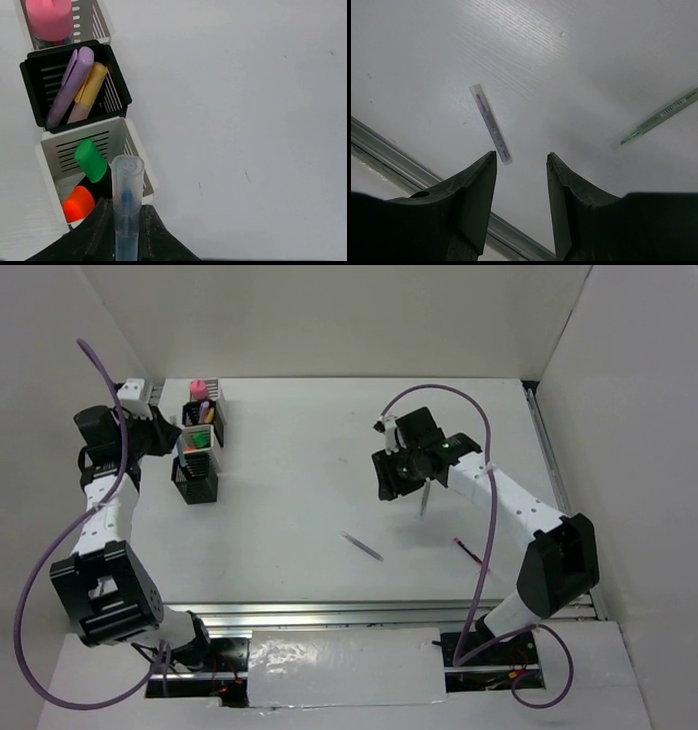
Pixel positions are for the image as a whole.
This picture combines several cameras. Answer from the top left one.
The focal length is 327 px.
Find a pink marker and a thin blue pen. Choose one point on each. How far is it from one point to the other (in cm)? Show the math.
Pink marker: at (50, 10), depth: about 28.8 cm
Thin blue pen: at (124, 248), depth: about 14.0 cm
Difference across the image: about 19.2 cm
Depth difference = 28.8 - 14.0 = 14.8 cm
Total distance = sqrt(difference across the image^2 + depth difference^2) = sqrt(19.2^2 + 14.8^2) = 24.2 cm
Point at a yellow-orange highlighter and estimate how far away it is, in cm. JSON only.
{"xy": [90, 89], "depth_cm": 32.4}
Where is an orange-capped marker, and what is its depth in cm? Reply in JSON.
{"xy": [77, 204], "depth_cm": 27.2}
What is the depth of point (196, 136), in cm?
41.2
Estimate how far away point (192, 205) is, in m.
0.38
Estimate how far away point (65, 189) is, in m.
0.36
